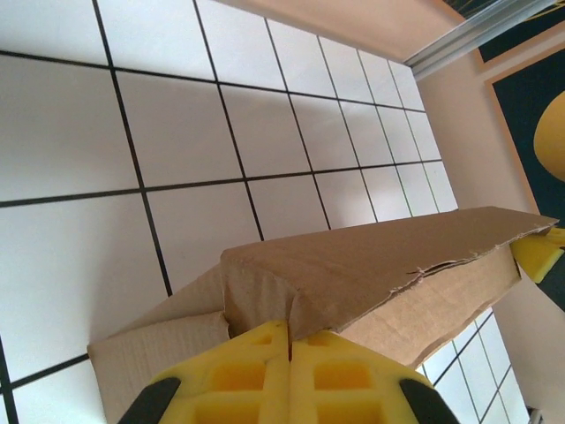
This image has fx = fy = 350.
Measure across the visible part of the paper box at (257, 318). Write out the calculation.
Physical size ≈ 32.1 cm
Edge pixels: (88, 350), (518, 271)
Size in the image = √((518 − 88)² + (350 − 271)²) = 437 px
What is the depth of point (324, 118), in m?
0.444
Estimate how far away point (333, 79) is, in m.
0.485
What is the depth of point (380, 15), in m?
0.537
